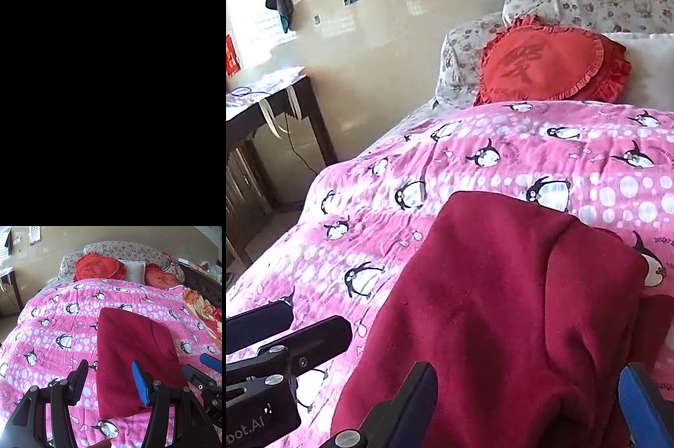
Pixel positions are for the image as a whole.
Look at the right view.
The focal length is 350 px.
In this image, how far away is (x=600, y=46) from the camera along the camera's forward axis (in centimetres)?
68.5

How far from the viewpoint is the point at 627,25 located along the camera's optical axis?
77.7 cm

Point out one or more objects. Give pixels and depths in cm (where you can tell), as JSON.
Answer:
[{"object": "dark red fleece garment", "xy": [520, 286], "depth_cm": 22.7}, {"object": "dark desk", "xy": [237, 134]}]

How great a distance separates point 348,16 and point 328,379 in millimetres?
1668

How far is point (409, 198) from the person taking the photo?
47.7 centimetres

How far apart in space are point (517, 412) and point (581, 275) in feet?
0.33

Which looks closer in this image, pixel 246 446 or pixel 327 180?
pixel 246 446

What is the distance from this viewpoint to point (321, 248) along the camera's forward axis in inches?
17.74

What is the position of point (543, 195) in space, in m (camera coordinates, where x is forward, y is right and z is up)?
(0.374, 0.101, 0.032)

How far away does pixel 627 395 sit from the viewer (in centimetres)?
8.8

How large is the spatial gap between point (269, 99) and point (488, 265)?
1.69 m

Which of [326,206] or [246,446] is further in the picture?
[326,206]

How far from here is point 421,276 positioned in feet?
0.86

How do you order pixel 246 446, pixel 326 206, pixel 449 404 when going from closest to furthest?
pixel 246 446 → pixel 449 404 → pixel 326 206

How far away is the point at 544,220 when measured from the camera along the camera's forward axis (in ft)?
0.86

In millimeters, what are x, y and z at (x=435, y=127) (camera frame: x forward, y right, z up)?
(585, -30, 165)

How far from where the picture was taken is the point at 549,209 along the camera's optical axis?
27.6 cm

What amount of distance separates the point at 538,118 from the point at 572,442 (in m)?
0.45
